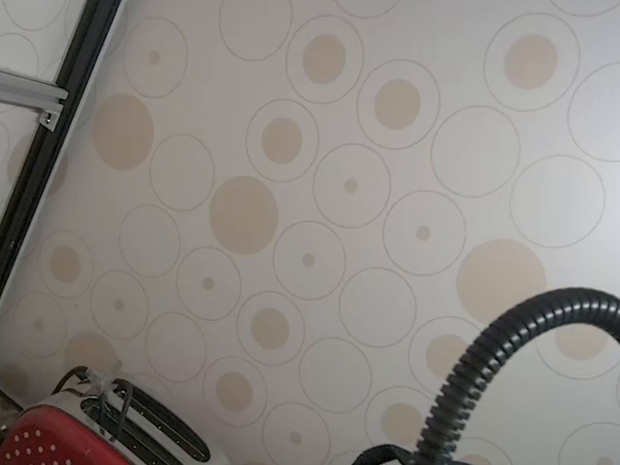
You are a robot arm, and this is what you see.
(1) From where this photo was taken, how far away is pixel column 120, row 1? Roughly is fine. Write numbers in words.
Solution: seventy-six centimetres
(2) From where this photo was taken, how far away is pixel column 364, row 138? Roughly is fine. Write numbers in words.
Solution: seventy centimetres
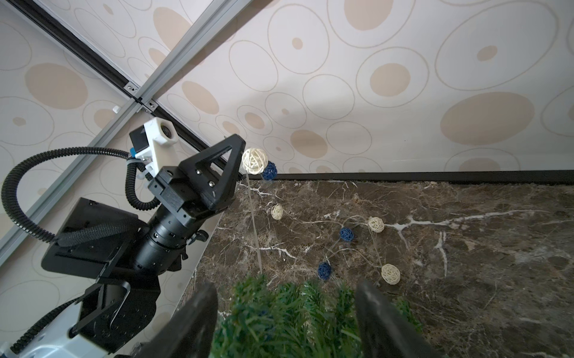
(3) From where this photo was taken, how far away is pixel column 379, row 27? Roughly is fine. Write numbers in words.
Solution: twenty-seven centimetres
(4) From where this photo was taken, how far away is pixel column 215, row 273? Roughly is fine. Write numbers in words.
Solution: sixty-three centimetres
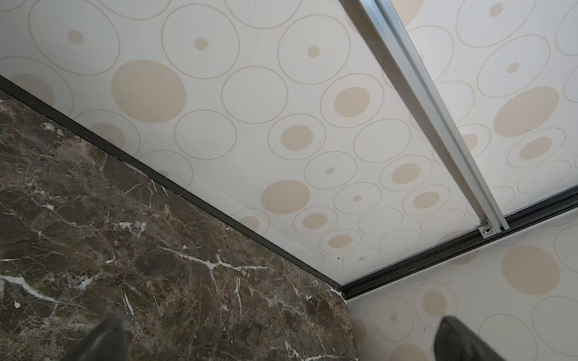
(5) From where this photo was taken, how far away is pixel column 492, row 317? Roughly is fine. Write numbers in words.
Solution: seventy-eight centimetres
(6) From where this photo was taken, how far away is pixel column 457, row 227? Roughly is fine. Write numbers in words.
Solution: eighty-four centimetres
